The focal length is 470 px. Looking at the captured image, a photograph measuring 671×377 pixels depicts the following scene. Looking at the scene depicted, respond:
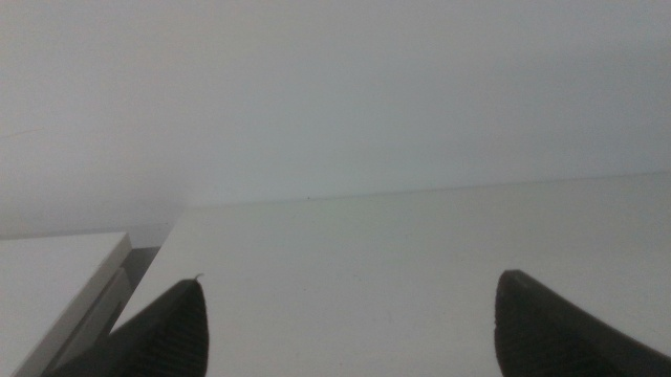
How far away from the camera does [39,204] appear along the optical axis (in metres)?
0.656

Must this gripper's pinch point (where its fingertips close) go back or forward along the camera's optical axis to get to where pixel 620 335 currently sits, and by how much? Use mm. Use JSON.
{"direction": "back", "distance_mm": 34}

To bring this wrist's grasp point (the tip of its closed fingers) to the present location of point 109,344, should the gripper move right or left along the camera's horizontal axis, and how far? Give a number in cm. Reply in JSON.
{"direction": "left", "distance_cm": 4.6}

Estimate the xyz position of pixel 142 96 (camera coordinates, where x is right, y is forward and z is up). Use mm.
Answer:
(-248, 596, 118)

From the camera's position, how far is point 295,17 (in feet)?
1.835

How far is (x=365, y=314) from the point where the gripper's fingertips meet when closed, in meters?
0.313

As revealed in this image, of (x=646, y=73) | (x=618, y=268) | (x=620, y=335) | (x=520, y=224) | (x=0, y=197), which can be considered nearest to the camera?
(x=620, y=335)

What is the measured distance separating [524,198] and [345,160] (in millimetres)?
237

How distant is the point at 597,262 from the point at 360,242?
0.240 m

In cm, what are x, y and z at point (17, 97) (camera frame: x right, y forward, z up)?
(-40.4, 59.4, 11.6)

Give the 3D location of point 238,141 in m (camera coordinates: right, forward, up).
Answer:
(-0.134, 0.621, 0.064)

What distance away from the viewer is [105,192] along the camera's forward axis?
0.650m

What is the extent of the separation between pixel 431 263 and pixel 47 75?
1.672 ft

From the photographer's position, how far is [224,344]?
39.9 cm

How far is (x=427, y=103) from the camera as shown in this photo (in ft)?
1.979

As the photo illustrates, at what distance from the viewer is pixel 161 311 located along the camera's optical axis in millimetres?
97

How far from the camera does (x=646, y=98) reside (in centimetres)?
60.9

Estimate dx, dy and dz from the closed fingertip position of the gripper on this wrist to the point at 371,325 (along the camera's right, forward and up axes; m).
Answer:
(0.023, 0.289, -0.087)

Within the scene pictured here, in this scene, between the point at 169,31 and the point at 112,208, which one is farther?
the point at 112,208

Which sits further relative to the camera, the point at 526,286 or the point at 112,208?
the point at 112,208

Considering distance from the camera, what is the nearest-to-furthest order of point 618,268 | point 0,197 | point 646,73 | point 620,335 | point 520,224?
point 620,335
point 618,268
point 520,224
point 646,73
point 0,197

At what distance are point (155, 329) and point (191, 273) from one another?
43.7 cm

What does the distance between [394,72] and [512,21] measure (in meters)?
0.149

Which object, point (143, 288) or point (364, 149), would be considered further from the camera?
point (364, 149)

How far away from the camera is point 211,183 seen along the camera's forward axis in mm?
646

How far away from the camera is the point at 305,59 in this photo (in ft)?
1.899

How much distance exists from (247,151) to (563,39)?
1.364 ft
